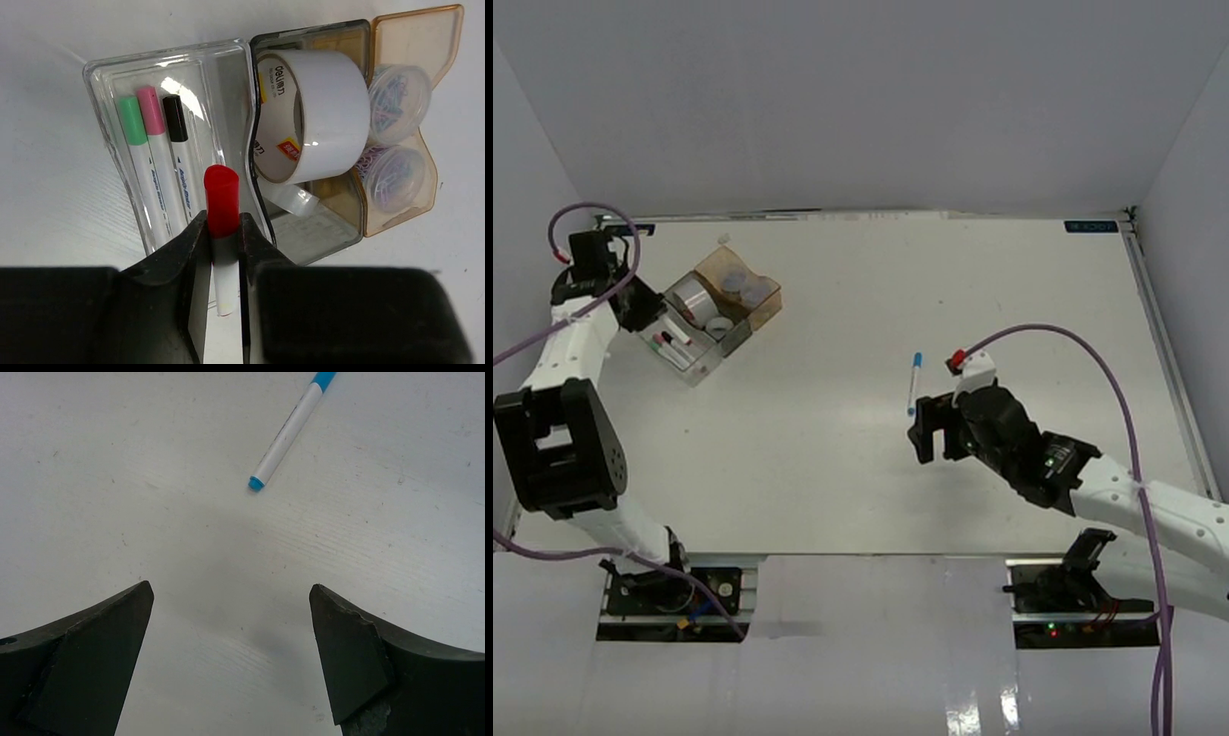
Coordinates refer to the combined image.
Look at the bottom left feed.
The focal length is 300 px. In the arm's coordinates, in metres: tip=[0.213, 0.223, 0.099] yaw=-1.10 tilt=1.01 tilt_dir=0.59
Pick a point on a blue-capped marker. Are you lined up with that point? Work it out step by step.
Blue-capped marker: at (291, 432)
Going straight down, the gripper lands at: (254, 592)
Gap right in the picture ~ 0.031 m
Gap up in the picture ~ 0.122 m
Picture right, in the arm's axes = (cos(yaw), sin(yaw)) = (cos(-1.10), sin(-1.10)) = (0.454, -0.891)
Picture up, in the arm's axes = (-sin(yaw), cos(yaw)) = (0.891, 0.454)
Move = gap right * picture right + gap up * picture up = 0.031 * (0.454, -0.891) + 0.122 * (0.891, 0.454) = (0.123, 0.028) m
New position = tip + move = (0.213, 0.223) + (0.123, 0.028) = (0.336, 0.251) m
Distance to move = sqrt(0.123**2 + 0.028**2) = 0.126 m
Lined up (within 0.02 m)? 0.126 >= 0.02, so no
